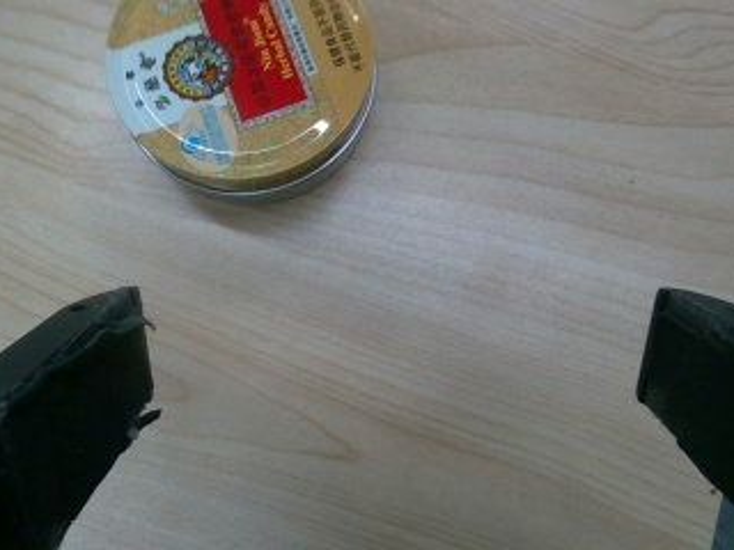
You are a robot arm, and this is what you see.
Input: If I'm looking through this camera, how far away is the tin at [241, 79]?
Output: 125 millimetres
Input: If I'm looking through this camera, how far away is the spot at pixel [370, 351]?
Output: 140 millimetres
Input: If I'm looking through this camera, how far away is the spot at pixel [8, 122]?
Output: 146 millimetres
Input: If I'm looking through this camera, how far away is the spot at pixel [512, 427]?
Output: 139 millimetres
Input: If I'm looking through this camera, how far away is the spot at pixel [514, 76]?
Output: 154 millimetres
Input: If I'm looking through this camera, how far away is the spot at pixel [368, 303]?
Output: 142 millimetres
